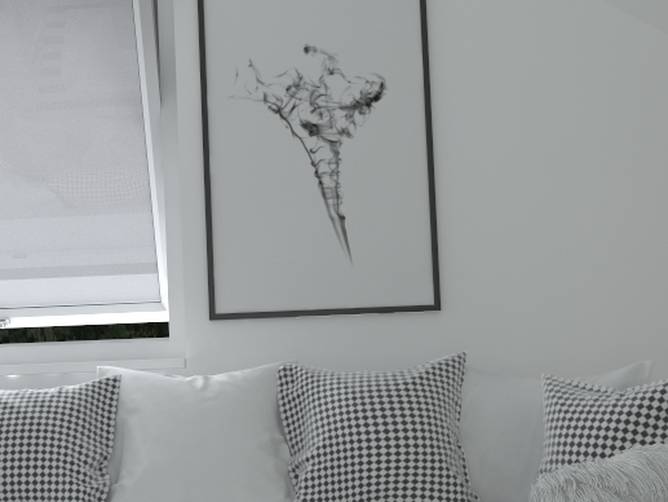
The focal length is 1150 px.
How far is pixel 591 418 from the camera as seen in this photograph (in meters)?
2.77

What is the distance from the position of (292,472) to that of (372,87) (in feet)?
4.24

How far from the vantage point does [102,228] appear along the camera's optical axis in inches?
156

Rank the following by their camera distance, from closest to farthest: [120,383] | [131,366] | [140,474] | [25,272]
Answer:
[140,474]
[120,383]
[131,366]
[25,272]

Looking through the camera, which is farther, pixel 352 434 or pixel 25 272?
pixel 25 272

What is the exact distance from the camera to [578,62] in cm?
372

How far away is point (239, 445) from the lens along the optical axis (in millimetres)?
2993

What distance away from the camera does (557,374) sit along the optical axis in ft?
11.8

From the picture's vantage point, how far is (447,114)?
12.1 ft

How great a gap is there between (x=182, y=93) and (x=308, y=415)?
117cm

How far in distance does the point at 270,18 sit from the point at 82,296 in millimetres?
1202

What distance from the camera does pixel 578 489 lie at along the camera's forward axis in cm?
182

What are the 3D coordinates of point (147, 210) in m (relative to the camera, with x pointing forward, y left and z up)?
(3.95, 0.65, 0.14)

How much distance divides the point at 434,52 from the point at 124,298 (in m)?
1.38

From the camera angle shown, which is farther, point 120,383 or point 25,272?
point 25,272

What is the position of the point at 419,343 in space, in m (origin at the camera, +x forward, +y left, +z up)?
(3.59, -0.26, -0.29)

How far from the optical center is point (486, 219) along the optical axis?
365 cm

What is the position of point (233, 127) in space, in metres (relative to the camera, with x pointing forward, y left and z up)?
(3.64, 0.32, 0.39)

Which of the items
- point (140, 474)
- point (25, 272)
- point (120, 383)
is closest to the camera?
point (140, 474)

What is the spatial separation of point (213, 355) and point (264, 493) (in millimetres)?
720

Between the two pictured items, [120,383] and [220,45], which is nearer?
[120,383]

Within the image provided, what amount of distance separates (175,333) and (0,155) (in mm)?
865

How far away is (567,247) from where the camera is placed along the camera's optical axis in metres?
3.65
